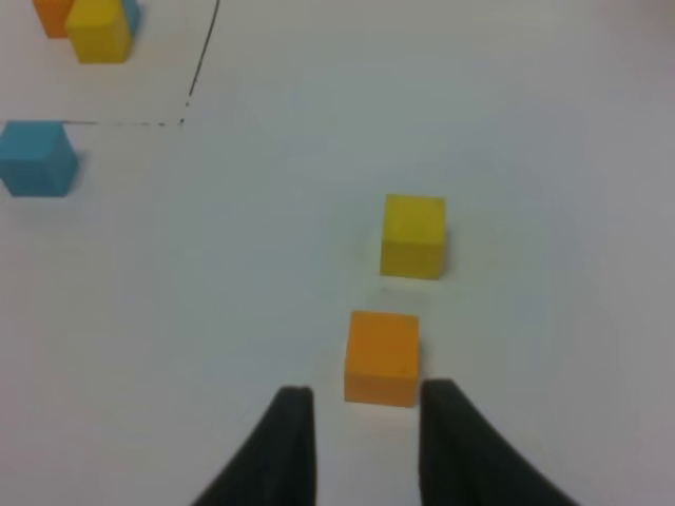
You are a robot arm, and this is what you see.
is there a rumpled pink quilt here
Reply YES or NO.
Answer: NO
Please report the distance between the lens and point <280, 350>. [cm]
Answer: Around 40.7 centimeters
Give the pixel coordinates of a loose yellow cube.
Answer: <412, 235>
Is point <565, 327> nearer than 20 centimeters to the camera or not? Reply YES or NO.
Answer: NO
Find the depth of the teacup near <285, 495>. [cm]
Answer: Not in the image
